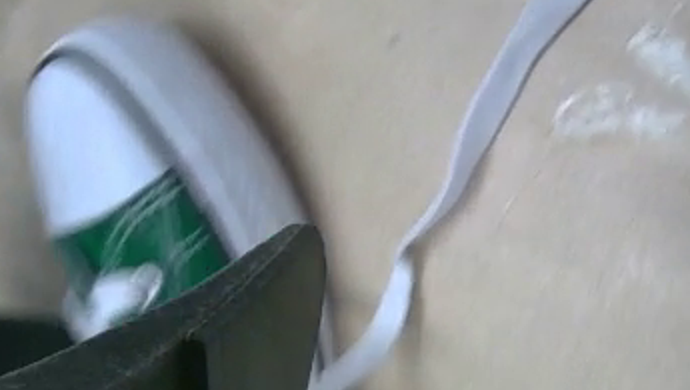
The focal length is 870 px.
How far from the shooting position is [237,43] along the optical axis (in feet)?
0.897

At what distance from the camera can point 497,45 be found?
21.3cm

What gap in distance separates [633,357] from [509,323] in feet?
0.117

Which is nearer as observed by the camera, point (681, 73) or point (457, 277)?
point (681, 73)

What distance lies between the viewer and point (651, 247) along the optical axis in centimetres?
19.8

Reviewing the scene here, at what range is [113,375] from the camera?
0.090 metres

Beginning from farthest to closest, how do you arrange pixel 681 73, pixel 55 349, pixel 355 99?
pixel 55 349, pixel 355 99, pixel 681 73

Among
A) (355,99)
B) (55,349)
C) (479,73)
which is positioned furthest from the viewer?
(55,349)

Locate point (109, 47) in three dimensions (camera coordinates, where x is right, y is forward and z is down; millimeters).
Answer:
(-66, 264, -43)

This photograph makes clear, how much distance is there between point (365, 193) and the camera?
0.253m

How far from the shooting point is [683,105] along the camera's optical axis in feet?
0.606

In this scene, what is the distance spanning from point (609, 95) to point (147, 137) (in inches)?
5.09

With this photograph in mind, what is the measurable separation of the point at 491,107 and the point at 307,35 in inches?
2.51

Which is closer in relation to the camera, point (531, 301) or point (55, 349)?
point (531, 301)

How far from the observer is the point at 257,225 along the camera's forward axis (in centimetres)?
25.8

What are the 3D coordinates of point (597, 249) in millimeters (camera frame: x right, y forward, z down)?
(62, 208, 13)

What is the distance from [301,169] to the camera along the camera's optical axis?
0.267 meters

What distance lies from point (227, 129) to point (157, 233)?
0.116 ft

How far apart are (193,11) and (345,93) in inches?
2.53

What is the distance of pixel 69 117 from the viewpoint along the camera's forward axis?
0.264 metres

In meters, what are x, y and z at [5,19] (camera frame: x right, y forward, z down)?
(-0.124, 0.351, -0.066)

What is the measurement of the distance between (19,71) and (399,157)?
0.178 metres

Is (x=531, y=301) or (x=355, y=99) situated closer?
(x=531, y=301)
